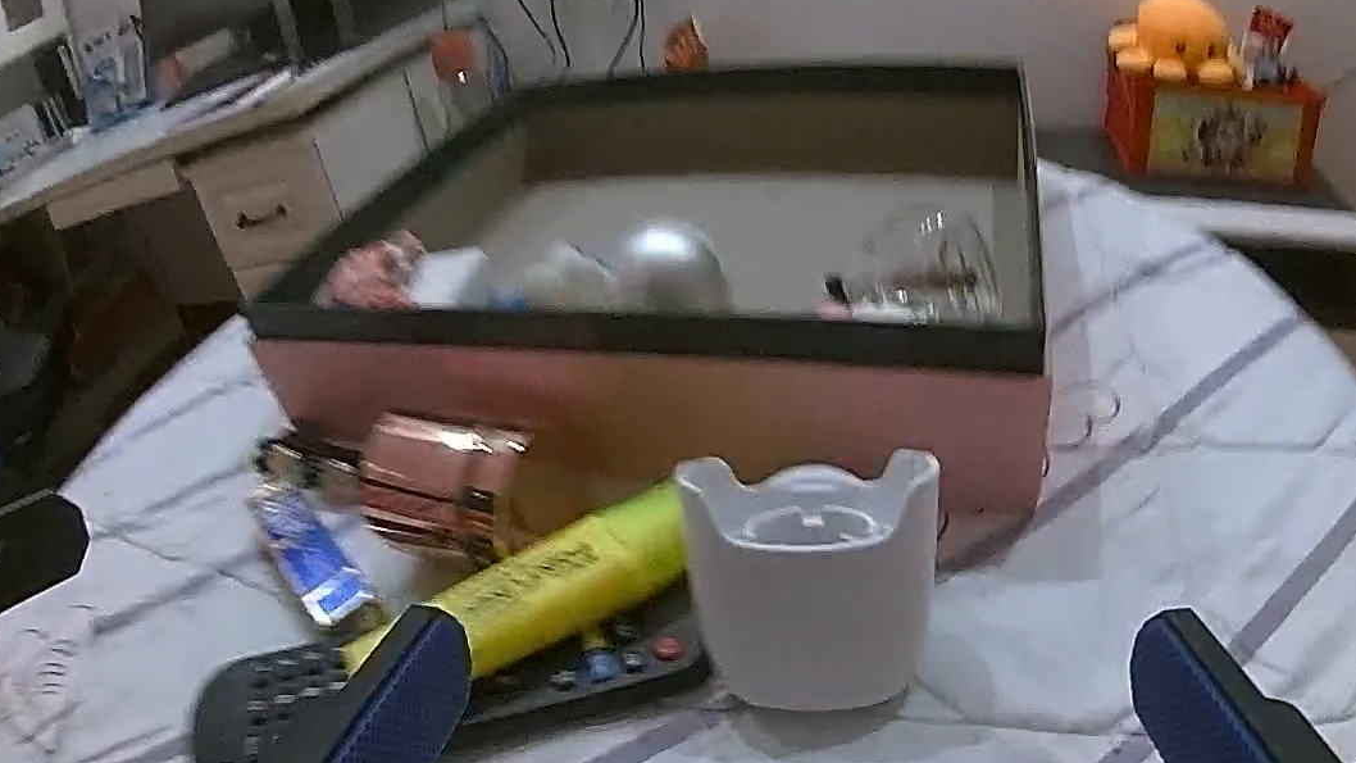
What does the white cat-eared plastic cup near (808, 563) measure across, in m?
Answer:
0.05
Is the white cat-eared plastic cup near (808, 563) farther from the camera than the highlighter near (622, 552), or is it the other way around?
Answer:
highlighter
